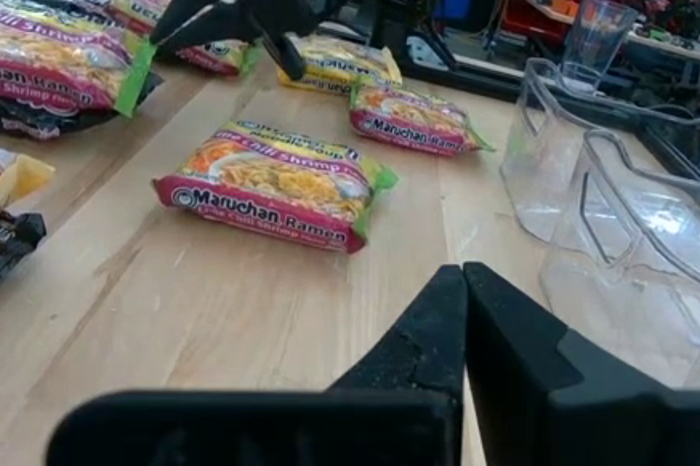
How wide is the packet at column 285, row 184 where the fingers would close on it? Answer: ~11.9 centimeters
